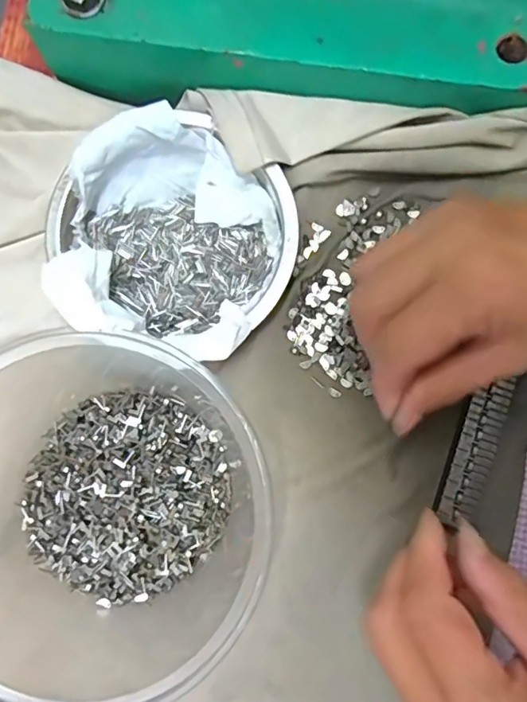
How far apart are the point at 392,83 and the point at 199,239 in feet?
0.399

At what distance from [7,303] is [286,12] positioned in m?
0.202

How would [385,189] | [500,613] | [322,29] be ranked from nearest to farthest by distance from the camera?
[500,613], [322,29], [385,189]

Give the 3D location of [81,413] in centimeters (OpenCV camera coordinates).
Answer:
(-9.1, 3.1, 25.9)

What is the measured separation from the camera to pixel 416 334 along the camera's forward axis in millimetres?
190

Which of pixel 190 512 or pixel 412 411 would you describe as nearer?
pixel 412 411

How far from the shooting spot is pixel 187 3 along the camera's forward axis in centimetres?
24.0

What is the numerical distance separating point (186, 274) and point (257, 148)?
0.073 m

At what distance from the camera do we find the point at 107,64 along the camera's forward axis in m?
0.265

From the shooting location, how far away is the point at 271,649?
24.8 cm

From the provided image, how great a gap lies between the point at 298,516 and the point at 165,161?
7.80 inches

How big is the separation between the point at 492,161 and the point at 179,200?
162 mm

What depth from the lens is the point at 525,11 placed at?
23.5cm

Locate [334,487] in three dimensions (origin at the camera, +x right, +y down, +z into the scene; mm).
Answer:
(35, 68, 256)

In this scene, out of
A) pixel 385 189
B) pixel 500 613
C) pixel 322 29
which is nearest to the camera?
pixel 500 613

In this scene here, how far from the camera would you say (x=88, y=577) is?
0.244 m

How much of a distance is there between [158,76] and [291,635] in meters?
0.289

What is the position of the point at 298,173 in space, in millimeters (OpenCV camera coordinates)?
(18, -90, 262)

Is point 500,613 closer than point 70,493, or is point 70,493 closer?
point 500,613

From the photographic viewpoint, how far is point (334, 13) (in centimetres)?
24.1

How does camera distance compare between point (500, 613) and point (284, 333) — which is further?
point (284, 333)

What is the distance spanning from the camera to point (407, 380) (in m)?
0.208

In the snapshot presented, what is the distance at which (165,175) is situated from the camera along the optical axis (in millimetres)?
279
